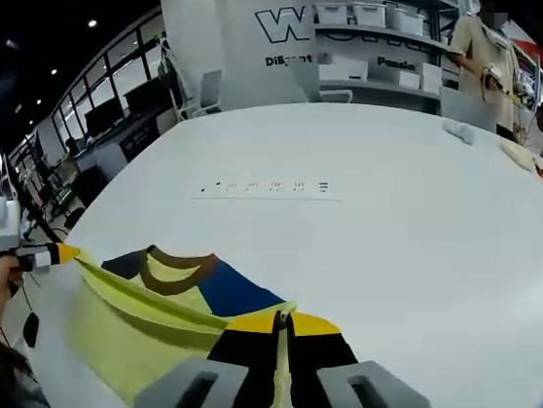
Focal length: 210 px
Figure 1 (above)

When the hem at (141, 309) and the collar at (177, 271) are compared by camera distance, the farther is the collar.
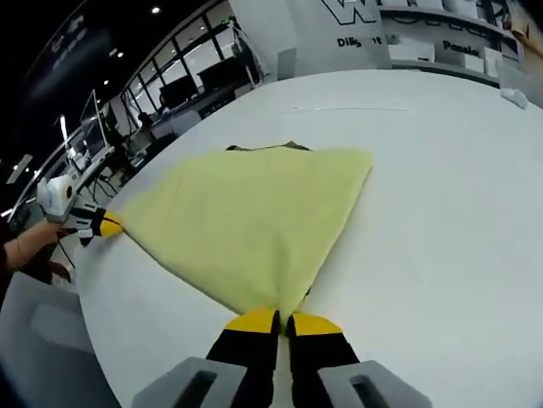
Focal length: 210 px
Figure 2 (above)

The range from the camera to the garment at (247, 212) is 20.3 cm.
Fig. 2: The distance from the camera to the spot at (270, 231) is 17.4 cm.
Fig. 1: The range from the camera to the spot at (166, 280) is 23.6 cm.
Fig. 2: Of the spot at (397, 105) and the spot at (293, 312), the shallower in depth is the spot at (293, 312).
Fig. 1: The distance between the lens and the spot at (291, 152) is 45.0 cm.
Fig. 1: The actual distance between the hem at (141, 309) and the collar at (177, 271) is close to 7.5 cm.
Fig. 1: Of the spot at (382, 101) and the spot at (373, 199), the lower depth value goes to the spot at (373, 199).
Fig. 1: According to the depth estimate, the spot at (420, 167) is 34.6 cm from the camera.
